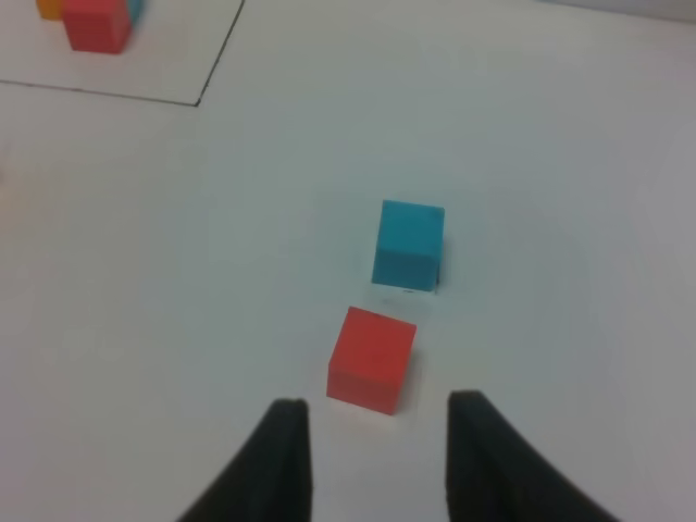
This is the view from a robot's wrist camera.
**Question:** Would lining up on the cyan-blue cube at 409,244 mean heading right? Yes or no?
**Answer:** yes

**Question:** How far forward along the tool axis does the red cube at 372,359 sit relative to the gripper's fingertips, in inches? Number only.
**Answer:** 8.5

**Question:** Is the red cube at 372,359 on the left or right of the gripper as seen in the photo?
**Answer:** right

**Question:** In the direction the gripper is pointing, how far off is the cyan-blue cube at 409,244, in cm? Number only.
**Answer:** 28.3

